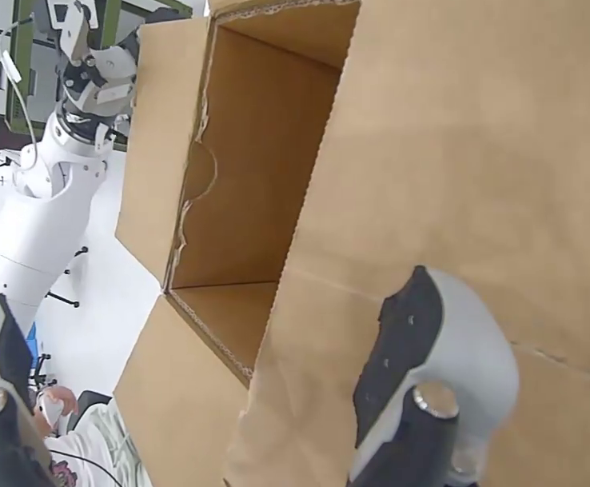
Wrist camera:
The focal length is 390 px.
From where the picture was taken, point <184, 103> is about 30.7 centimeters away.
Of point <383, 356> and point <141, 398>, the shallower in depth is point <383, 356>.
From the viewpoint of this photo, point <461, 171> is 13.9 centimeters away.
The real-world distance between point <427, 369> and point <184, 103> is approximately 29.0 centimeters.
The camera sees point <489, 331> at a depth of 8.8 centimeters.
Between point <383, 356> and point <461, 171>, the distance is 7.4 centimeters.
The camera is separated from point <15, 200> by 41.8 centimeters.
